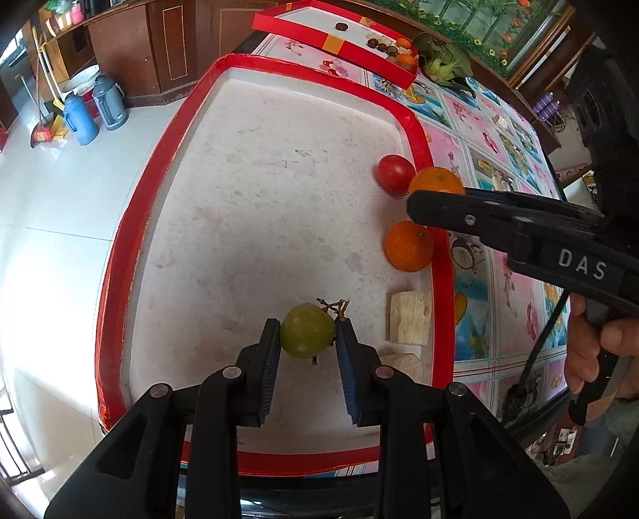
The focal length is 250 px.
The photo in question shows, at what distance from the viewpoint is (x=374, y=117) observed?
0.724 feet

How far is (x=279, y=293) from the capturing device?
14.2 centimetres

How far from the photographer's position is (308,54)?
9.77 inches

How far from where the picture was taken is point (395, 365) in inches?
4.83

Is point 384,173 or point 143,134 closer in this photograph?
point 384,173

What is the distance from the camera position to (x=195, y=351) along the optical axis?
4.69 inches

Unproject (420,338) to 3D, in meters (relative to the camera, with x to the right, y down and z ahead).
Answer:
(0.068, 0.046, 0.131)

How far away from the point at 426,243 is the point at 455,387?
10.6cm

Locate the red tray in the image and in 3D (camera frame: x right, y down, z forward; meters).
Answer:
[443, 279], at (0.098, 0.013, 0.157)

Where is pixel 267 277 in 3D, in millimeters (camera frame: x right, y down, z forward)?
(-23, 9, 143)

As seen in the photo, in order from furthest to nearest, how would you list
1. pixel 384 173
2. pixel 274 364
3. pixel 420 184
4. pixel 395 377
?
pixel 384 173 > pixel 420 184 > pixel 274 364 > pixel 395 377

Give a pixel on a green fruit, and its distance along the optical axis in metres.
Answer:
(307, 329), 0.107 metres

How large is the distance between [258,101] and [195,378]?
0.722ft

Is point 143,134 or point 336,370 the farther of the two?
point 143,134

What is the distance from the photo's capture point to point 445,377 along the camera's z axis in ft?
0.434

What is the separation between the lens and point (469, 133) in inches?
11.11

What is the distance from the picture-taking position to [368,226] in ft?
0.569

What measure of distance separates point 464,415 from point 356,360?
45 millimetres

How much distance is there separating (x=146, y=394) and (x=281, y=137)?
187 millimetres
